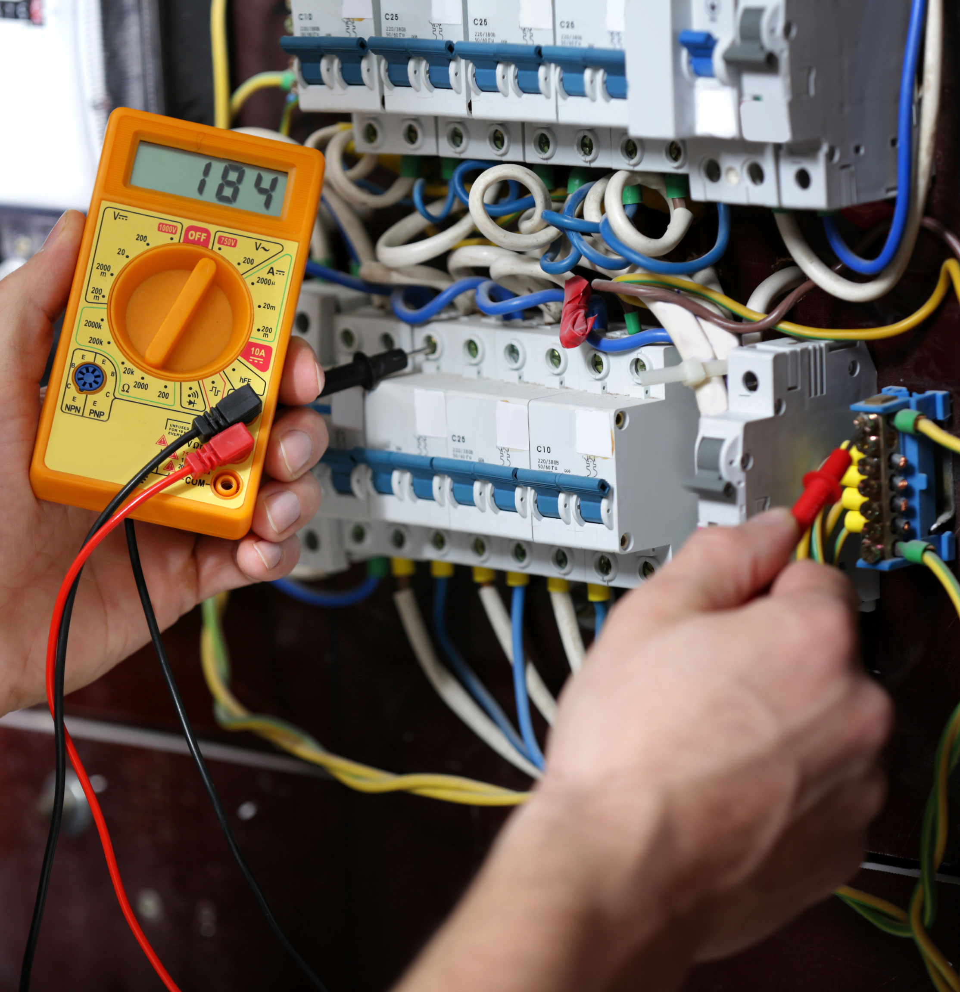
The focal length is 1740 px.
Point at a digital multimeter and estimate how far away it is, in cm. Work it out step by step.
Position in the image: (176, 314)
Endpoints: (134, 513), (226, 132)
Span in pixels = sqrt((226 - 134)**2 + (513 - 132)**2) = 392 px
True span ~ 12.4 cm
Distance from the camera = focal length * true span / span in pixels = 1740 * 12.4 / 392 = 55.0 cm
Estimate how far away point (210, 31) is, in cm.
65.8
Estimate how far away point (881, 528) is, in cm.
51.8
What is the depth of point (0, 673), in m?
0.584
